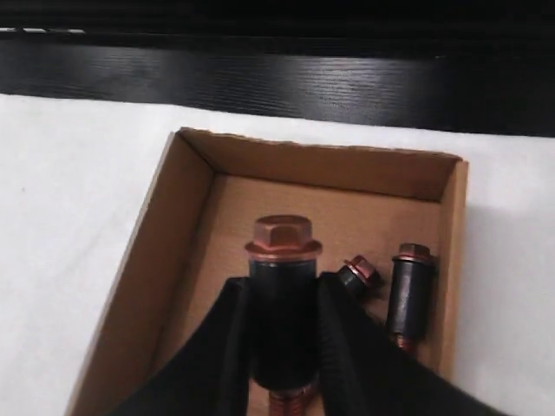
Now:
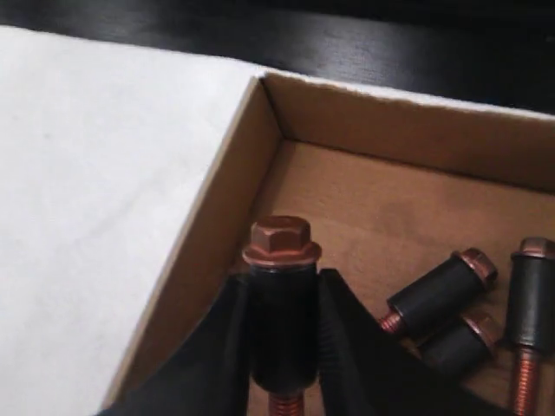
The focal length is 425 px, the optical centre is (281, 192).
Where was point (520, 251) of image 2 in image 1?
[397, 255]
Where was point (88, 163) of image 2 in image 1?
[59, 209]
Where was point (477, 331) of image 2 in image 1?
hidden
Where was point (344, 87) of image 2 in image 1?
[243, 136]
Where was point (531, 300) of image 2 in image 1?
[401, 295]
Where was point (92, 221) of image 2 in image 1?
[65, 260]
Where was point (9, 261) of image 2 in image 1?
[1, 300]
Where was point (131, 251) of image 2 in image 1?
[97, 283]
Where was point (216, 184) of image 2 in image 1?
[147, 226]
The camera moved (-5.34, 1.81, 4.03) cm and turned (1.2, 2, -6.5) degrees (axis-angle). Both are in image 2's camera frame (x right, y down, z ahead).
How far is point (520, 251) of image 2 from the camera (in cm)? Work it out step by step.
Match in image 1: (397, 255)
Lens distortion: small
Corrected for the turn = (397, 255) rotated by (-1.2, -2, 6.5) degrees = (373, 275)
Parallax in x = 373 - 520 = -147 px
Pixels from centre = 373 - 281 = 92 px
Depth = (focal length * move right - pixels from centre * move ahead) / parallax = (425 * (-5.34) - 92 * 4.03) / (-147) = (-2269.5 - 370.76) / (-147) = -2640.26 / (-147) = 18.0 cm
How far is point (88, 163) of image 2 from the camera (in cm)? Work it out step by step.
Match in image 1: (59, 209)
Lens distortion: small
Corrected for the turn = (59, 209) rotated by (-1.2, -2, 6.5) degrees = (39, 192)
Parallax in x = 39 - 88 = -49 px
Pixels from centre = 39 - 281 = -242 px
Depth = (focal length * move right - pixels from centre * move ahead) / parallax = (425 * (-5.34) - (-242) * 4.03) / (-49) = (-2269.5 - (-975.26)) / (-49) = -1294.24 / (-49) = 26.4 cm
